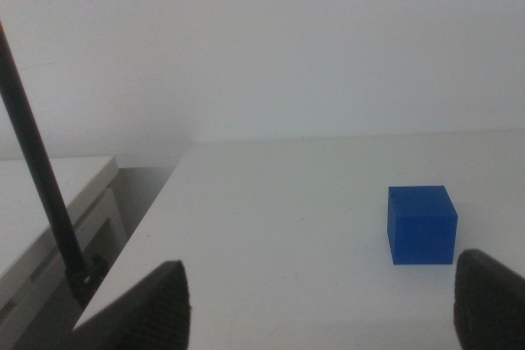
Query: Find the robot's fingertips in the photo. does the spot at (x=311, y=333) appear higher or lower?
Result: Lower
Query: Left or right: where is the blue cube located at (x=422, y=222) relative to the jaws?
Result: right
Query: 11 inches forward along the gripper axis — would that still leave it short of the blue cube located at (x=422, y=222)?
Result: No
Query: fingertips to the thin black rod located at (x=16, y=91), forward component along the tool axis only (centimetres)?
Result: 29.0
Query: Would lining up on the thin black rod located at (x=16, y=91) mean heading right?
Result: No
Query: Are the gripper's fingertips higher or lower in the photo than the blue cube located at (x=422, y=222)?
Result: Lower
